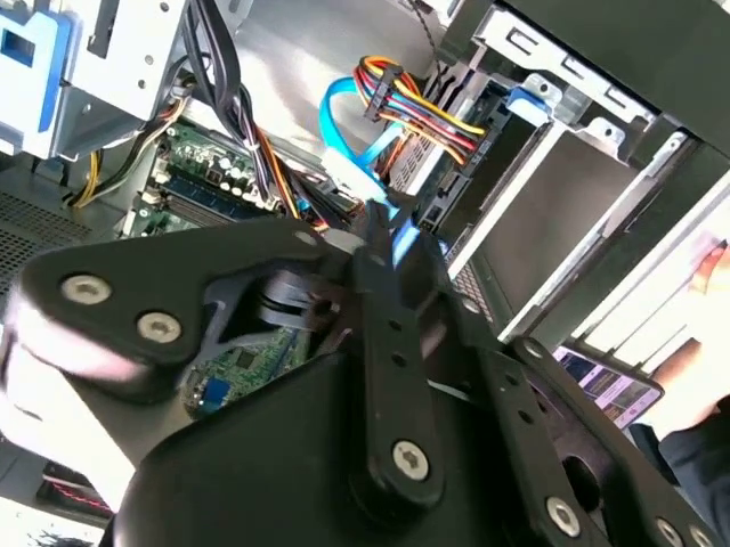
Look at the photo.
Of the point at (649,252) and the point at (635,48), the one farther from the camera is the point at (649,252).
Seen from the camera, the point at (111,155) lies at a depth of 34 centimetres.
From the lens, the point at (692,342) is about 46 centimetres away.
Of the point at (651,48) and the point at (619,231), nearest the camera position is the point at (651,48).
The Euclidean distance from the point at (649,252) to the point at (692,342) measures 34 centimetres.
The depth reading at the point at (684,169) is 19 centimetres.
